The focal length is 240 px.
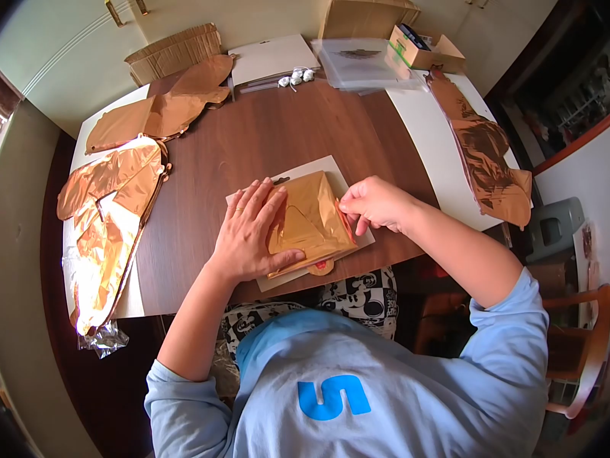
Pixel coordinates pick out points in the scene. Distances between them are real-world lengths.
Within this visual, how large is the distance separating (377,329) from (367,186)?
0.32 m

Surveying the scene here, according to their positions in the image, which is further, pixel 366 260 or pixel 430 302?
pixel 430 302

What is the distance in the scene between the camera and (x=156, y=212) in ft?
1.18

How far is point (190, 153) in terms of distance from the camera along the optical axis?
38.6cm

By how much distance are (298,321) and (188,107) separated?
1.670 feet

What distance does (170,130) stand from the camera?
0.39 m

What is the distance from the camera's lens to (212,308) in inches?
10.83

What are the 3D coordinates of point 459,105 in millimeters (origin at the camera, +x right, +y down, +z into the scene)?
(382, -301, 423)

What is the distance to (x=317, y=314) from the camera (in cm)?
47.9

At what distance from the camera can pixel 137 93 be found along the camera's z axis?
432mm

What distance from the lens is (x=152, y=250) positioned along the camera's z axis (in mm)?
345

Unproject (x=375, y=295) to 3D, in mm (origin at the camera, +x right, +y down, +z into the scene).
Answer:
(152, 143, 474)

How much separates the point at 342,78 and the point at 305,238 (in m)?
0.36

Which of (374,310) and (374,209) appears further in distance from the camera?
(374,310)

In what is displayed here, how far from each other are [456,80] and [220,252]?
2.400ft

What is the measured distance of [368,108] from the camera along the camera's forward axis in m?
0.42

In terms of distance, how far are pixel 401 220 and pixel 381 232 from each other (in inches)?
3.76

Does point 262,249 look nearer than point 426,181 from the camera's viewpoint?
Yes

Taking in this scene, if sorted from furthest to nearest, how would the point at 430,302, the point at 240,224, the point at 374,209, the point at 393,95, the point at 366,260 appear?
the point at 430,302, the point at 393,95, the point at 366,260, the point at 240,224, the point at 374,209

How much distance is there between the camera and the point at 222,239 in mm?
322

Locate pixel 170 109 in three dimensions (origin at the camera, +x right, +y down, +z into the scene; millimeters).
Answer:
(-293, -258, 398)

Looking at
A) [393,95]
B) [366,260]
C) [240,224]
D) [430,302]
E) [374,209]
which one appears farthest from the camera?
[430,302]

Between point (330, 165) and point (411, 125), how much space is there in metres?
0.21
